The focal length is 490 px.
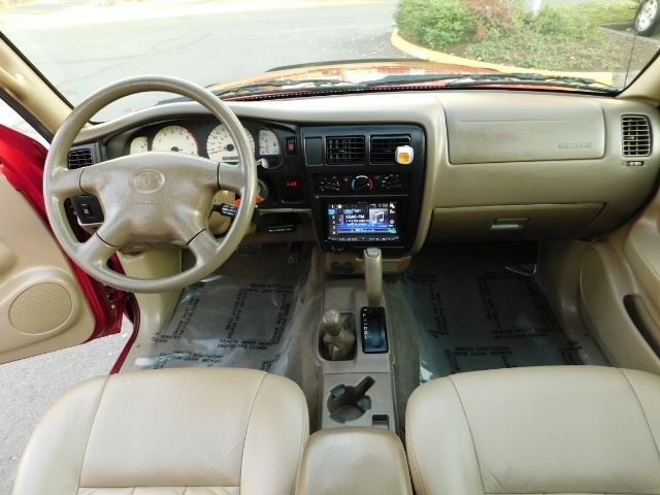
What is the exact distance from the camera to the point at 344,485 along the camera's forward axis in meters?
0.86

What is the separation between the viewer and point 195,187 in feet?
4.14

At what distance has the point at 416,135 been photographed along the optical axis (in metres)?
1.55

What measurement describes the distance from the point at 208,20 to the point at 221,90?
44 centimetres

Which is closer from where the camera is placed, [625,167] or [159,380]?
[159,380]

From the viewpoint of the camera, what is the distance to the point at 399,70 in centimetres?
172

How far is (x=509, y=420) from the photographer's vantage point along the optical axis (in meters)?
1.17

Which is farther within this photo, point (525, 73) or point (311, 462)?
point (525, 73)

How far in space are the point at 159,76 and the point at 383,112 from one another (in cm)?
68

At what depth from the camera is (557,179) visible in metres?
1.63

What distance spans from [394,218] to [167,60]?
1204 mm

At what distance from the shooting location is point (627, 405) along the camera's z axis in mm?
1174

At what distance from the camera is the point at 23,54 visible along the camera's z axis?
1576mm

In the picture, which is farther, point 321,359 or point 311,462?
point 321,359

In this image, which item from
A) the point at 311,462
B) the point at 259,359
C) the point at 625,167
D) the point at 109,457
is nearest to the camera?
the point at 311,462

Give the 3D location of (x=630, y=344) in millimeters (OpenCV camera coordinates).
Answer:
(1066, 345, 1723)

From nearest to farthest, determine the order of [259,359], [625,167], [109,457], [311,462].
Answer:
1. [311,462]
2. [109,457]
3. [625,167]
4. [259,359]

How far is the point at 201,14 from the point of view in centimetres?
199

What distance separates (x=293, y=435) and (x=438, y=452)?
13.6 inches

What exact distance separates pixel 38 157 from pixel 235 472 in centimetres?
131

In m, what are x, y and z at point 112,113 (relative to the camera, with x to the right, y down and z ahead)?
(-0.82, -0.50, 1.84)

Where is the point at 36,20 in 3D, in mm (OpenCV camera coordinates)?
(-1185, -918, 1963)

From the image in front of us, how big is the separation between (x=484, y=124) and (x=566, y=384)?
834mm
